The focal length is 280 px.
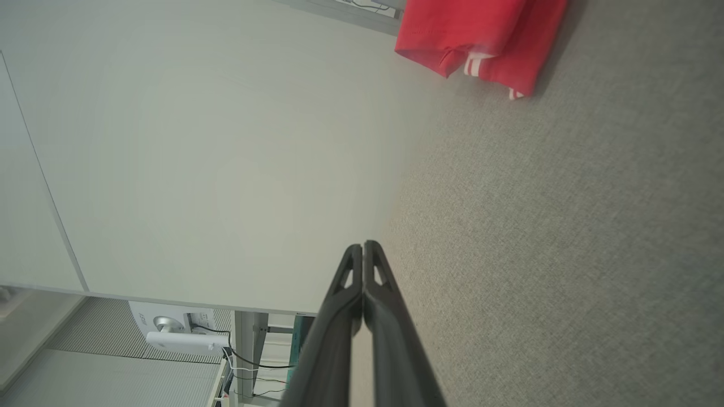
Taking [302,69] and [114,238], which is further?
[114,238]

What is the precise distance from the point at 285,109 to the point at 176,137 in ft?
0.996

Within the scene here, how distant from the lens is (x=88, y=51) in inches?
23.62

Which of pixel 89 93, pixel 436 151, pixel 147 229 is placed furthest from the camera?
pixel 147 229

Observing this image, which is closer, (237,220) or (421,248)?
(421,248)

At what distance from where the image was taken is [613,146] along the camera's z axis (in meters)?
0.135

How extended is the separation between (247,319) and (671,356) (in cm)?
131.3

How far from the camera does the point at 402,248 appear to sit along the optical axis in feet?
1.319

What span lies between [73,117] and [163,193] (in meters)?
0.267

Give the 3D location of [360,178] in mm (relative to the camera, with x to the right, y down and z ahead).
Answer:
(-6, -140, 801)

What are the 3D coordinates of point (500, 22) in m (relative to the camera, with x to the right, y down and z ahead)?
(0.087, -0.129, 0.171)

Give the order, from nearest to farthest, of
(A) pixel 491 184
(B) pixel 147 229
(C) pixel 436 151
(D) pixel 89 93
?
(A) pixel 491 184, (C) pixel 436 151, (D) pixel 89 93, (B) pixel 147 229

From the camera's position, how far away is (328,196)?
83.0 cm

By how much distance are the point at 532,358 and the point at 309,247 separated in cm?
80.4

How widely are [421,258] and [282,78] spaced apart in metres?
0.585

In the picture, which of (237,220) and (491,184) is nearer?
(491,184)

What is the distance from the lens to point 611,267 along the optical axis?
0.435 feet

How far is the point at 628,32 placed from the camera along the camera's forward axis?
13.2 cm

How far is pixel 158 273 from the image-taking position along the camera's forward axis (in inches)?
37.15

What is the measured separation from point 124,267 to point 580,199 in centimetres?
121.5

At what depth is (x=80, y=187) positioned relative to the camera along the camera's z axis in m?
0.771

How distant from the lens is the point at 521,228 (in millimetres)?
185

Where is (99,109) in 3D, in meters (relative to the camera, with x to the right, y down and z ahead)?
(-0.655, -0.293, 0.669)
